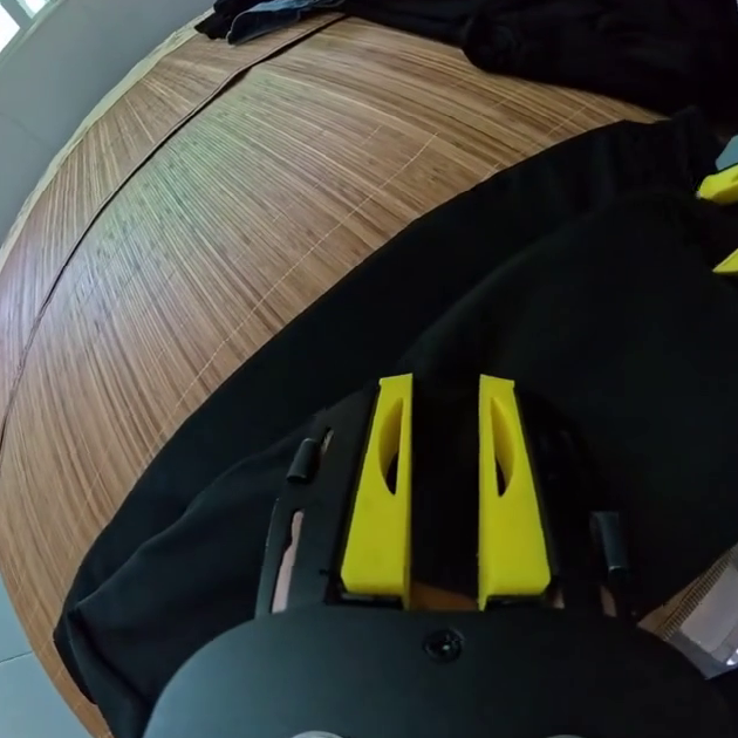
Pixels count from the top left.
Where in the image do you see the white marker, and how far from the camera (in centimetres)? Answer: Not in view
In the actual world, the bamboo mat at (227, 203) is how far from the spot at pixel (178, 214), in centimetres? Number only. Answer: 8.4
